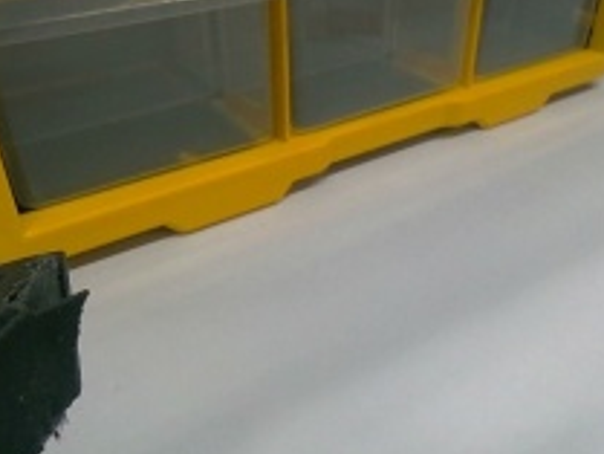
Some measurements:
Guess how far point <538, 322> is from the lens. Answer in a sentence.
The estimated depth of point <538, 322> from the camera is 22.9 centimetres.
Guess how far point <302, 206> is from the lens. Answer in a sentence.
The estimated depth of point <302, 206> from the camera is 29.6 centimetres.
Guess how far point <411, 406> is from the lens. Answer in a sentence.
The estimated depth of point <411, 406> from the camera is 19.8 centimetres.
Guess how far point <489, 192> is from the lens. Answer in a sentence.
The estimated depth of point <489, 192> from the camera is 30.6 centimetres.
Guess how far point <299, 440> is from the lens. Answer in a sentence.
The estimated depth of point <299, 440> from the camera is 18.8 centimetres.
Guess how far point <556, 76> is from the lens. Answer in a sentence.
The estimated depth of point <556, 76> from the camera is 37.8 centimetres.
